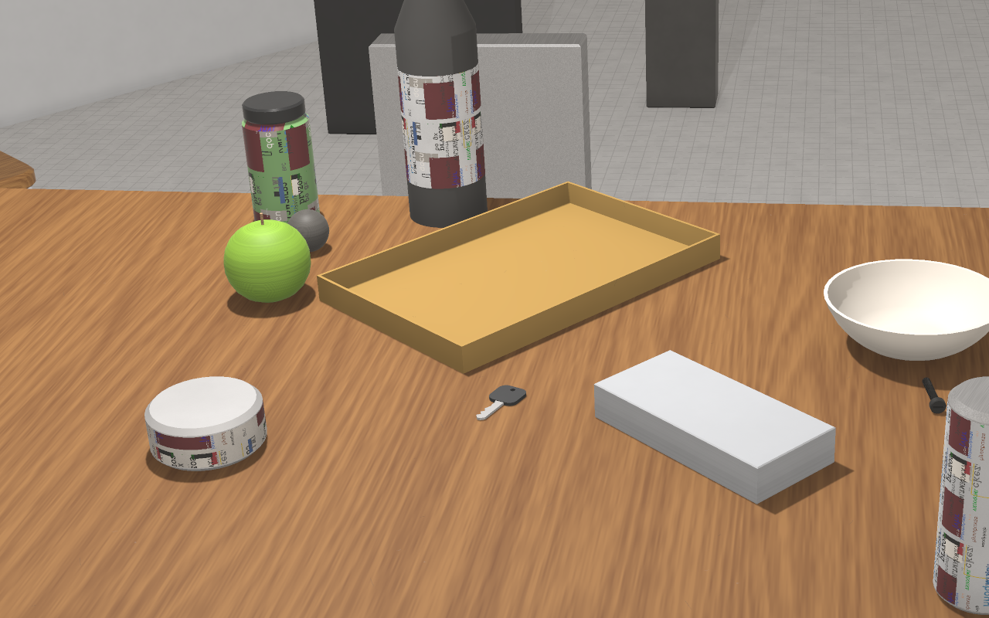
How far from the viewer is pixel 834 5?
4.947m

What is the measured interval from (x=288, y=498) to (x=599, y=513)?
0.214 meters

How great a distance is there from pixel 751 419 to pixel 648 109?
10.241ft

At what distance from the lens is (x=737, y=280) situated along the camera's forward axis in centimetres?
134.1

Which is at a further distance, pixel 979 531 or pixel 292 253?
pixel 292 253

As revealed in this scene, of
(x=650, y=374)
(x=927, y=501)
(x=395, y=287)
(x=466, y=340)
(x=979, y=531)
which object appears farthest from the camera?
(x=395, y=287)

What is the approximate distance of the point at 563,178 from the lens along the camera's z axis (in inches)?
98.51

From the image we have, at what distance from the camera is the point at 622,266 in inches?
54.00

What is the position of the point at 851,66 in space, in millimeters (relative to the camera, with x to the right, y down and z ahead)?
(1001, -680, 4355)

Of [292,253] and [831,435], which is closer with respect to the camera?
[831,435]

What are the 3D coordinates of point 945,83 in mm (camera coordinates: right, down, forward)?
(1213, -606, 4173)

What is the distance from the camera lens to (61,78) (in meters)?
4.365

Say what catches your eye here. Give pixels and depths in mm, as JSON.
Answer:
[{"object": "bowl", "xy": [910, 307], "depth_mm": 1252}, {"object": "bolt", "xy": [935, 400], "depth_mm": 1113}]

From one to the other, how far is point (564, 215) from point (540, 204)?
0.084 feet

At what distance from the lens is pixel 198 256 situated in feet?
4.774

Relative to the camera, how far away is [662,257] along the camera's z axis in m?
1.334

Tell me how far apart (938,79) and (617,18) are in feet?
3.736

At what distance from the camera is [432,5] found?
1402mm
